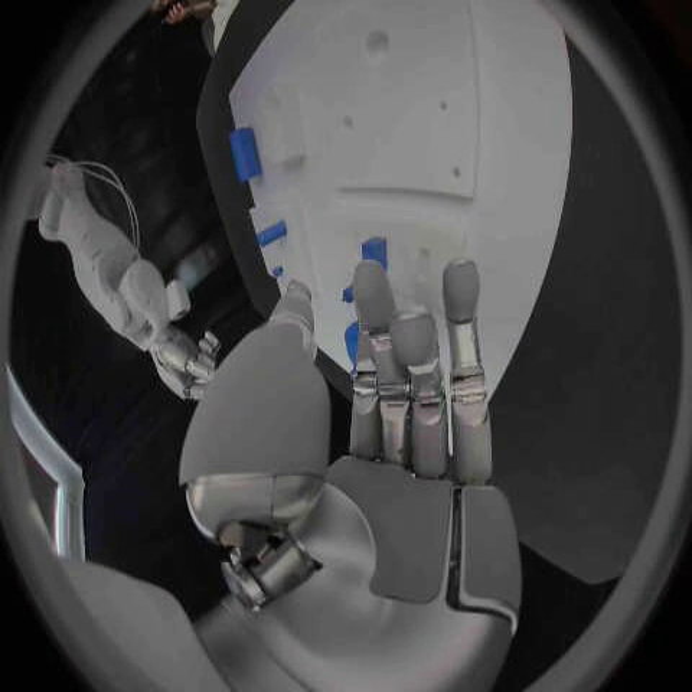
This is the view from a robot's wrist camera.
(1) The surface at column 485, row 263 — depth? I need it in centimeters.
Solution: I'd say 10.1 cm.
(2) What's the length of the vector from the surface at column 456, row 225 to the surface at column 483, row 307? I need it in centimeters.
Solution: ~4.8 cm
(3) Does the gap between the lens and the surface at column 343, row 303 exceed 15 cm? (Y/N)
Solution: Y
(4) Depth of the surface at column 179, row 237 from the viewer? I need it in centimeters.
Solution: Maybe 64.1 cm.
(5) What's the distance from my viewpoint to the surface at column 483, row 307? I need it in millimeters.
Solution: It's roughly 115 mm from the lens.
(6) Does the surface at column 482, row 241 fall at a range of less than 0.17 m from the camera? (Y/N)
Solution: Y
